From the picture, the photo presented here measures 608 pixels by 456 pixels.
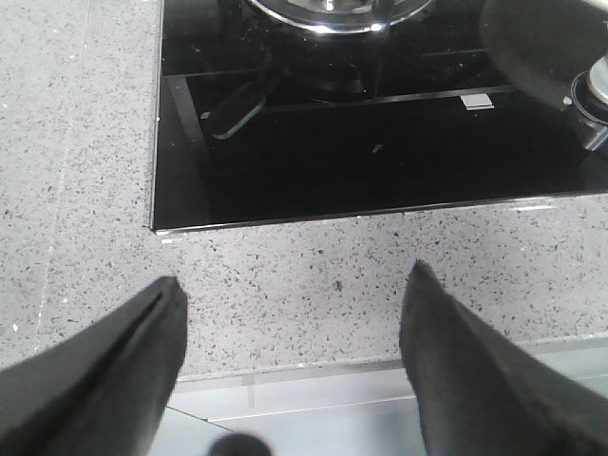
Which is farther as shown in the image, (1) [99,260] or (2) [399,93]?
(2) [399,93]

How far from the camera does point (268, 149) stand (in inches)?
12.34

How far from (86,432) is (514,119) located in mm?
324

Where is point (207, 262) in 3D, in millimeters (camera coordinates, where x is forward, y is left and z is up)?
(278, 58, -33)

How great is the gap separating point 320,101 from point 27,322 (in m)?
0.229

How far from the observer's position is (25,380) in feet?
0.219

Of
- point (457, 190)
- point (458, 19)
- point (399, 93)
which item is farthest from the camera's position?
point (458, 19)

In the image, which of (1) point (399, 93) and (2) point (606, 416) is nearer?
(2) point (606, 416)

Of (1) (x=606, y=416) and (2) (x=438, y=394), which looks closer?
(1) (x=606, y=416)

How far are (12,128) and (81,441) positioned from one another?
1.054ft

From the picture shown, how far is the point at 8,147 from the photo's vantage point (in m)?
0.318

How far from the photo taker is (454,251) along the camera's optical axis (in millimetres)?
280

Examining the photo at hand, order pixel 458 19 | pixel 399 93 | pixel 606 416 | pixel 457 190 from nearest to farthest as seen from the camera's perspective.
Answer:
pixel 606 416 < pixel 457 190 < pixel 399 93 < pixel 458 19

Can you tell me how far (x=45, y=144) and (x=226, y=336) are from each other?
0.610ft

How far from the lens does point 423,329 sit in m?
0.107

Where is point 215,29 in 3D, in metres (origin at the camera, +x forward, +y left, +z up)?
(0.367, 0.070, 0.139)

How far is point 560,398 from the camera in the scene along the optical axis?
6.8 centimetres

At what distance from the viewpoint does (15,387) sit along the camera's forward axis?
65 millimetres

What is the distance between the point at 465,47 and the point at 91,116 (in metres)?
0.280

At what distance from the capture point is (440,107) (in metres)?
0.329

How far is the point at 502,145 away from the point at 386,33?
0.126 metres

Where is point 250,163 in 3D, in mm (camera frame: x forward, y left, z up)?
(308, 36, 28)

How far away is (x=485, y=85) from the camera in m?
0.339
